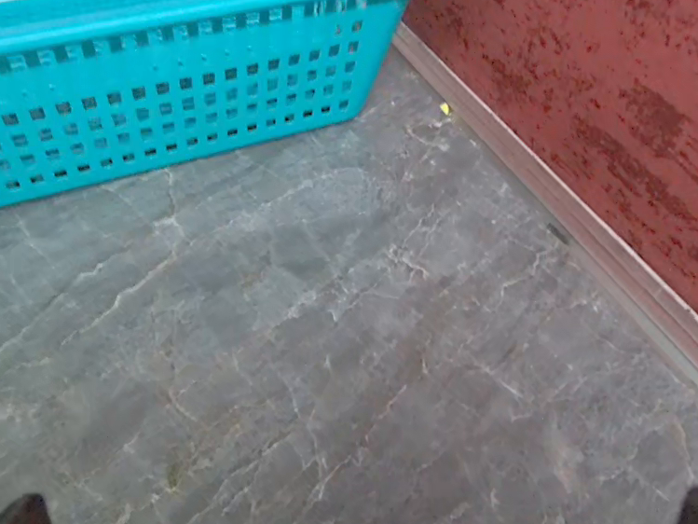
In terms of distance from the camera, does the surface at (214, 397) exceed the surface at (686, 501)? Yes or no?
yes
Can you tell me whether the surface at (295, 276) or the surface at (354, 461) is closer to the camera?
surface at (354, 461)
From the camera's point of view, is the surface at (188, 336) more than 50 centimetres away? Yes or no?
no
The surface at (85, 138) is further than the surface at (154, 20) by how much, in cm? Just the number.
5.3
